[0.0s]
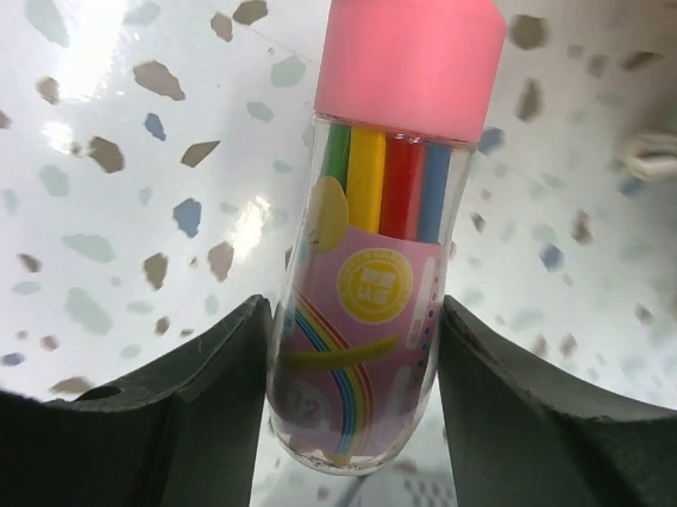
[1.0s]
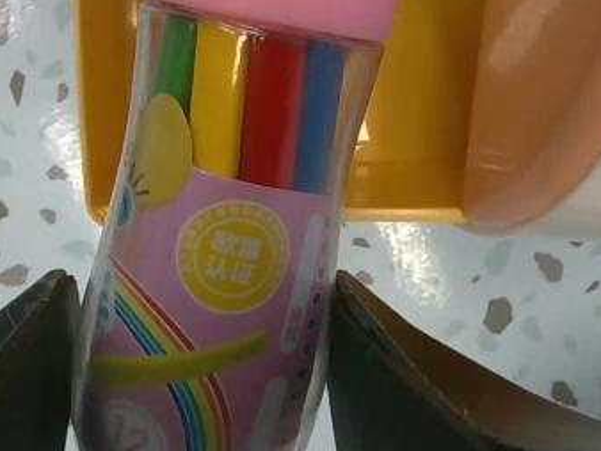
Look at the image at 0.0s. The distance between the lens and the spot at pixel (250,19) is 18.7 cm.
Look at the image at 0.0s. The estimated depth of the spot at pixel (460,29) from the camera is 10.0 cm.
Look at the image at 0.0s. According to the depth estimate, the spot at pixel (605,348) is 29.4 cm from the camera.
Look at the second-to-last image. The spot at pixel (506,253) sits 25.2 cm from the camera.
